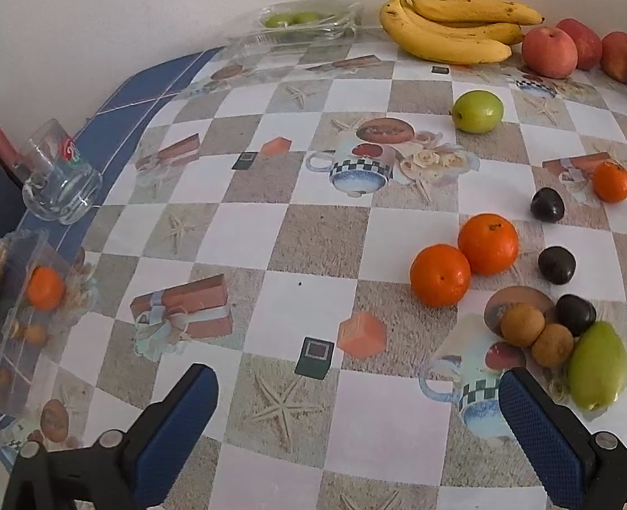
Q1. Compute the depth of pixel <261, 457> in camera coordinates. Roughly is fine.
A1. Maybe 175 mm.

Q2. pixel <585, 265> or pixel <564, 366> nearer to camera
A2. Pixel <564, 366>, I think.

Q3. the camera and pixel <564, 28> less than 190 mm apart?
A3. No.

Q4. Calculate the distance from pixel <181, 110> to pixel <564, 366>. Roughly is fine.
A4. The distance is about 484 mm.

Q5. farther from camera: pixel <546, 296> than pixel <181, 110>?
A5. No.

